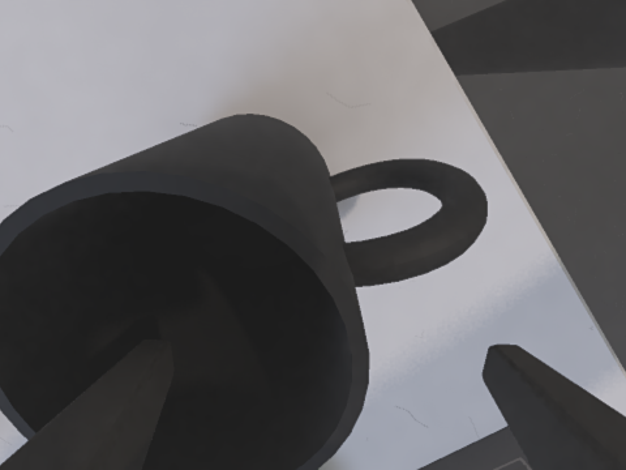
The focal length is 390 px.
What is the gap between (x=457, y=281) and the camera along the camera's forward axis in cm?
18.8

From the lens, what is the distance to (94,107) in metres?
0.157

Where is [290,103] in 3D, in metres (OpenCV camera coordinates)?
(-0.010, -0.054, 0.158)

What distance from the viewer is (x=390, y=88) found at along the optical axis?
157 mm

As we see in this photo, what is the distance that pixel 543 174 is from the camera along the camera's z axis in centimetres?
105.6

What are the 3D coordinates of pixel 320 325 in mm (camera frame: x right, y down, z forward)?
(2, 26, 110)

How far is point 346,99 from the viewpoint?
158 millimetres

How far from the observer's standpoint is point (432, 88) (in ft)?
0.514

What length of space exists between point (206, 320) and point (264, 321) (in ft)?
0.068

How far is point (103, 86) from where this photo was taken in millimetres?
154

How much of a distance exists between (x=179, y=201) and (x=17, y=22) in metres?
0.093

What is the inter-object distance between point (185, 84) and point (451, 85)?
0.107 metres

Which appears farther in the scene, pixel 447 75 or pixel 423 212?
pixel 423 212

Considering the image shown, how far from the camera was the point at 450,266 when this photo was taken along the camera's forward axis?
18.6cm

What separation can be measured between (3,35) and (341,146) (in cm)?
14.4

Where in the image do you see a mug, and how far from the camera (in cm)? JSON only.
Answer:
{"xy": [208, 290], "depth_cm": 15.3}
